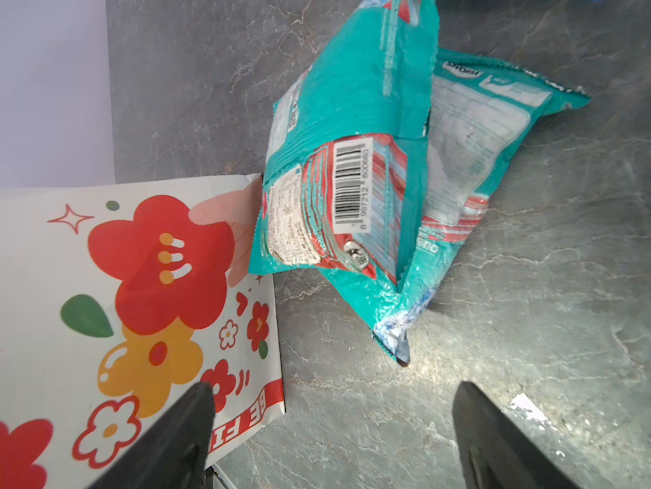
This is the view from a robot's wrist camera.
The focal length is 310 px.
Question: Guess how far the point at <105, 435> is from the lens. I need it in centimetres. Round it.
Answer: About 17 cm from the camera.

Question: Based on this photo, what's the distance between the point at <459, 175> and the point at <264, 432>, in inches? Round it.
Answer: Around 12 in.

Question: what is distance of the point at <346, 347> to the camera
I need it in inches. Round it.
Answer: The depth is 10 in.

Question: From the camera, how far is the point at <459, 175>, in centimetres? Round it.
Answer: It's 14 cm away.

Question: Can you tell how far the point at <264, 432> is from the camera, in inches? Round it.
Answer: 13 in, roughly.

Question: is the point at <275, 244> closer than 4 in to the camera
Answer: No.

